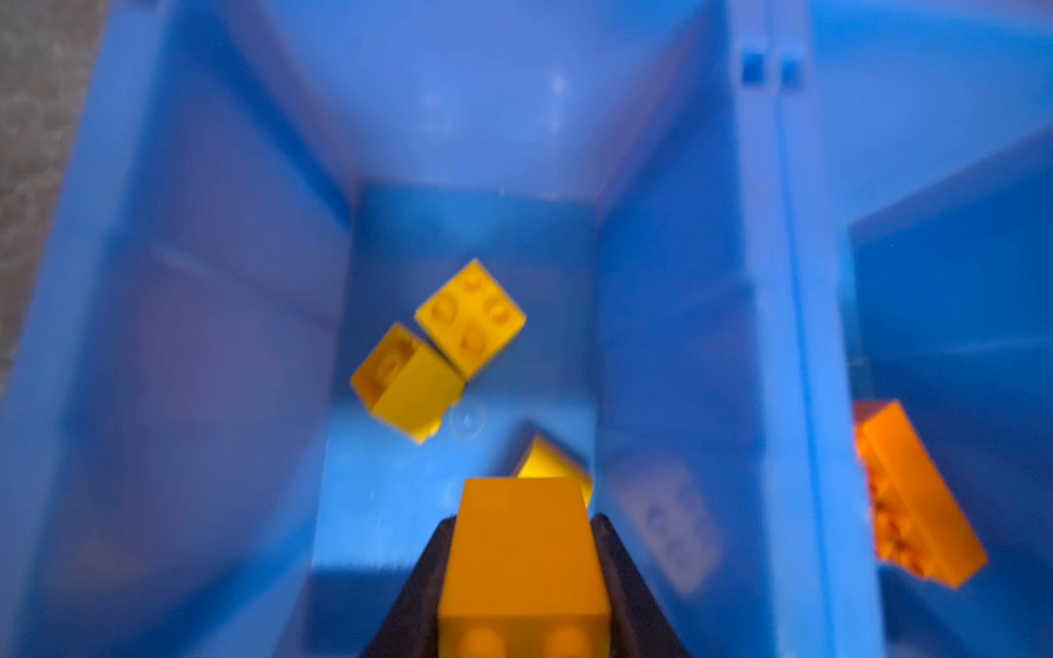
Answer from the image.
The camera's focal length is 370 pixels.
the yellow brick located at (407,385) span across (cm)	4.3
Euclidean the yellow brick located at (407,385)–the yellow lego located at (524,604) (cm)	10.1
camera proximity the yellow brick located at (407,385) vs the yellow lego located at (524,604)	yellow lego
